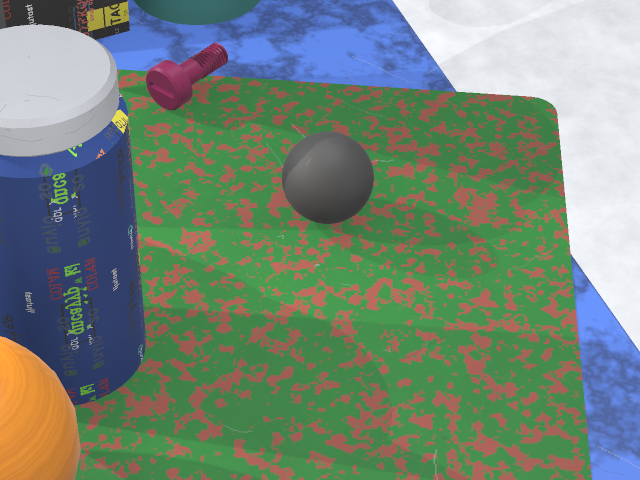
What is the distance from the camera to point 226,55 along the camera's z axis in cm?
67.2

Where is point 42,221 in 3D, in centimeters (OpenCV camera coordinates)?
(-9.1, -0.6, 45.0)

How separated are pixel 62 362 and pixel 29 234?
2.45 inches

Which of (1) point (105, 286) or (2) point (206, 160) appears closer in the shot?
(1) point (105, 286)

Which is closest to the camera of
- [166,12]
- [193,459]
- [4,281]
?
[4,281]

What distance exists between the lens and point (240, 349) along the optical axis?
0.544 m

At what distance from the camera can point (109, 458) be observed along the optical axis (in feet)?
1.646

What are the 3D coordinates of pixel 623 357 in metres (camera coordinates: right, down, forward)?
(0.121, 0.047, 0.548)

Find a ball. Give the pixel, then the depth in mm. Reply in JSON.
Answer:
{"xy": [327, 177], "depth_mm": 574}

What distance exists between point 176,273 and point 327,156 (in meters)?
0.080

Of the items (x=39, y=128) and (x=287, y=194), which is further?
(x=287, y=194)

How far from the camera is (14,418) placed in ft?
1.411

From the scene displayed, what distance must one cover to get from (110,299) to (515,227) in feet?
0.653

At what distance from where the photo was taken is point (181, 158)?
2.074 ft

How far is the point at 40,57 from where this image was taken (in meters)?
0.452

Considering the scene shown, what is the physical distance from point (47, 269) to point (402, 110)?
250 millimetres

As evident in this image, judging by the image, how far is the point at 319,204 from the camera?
22.76 inches

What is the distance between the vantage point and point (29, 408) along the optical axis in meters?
0.436
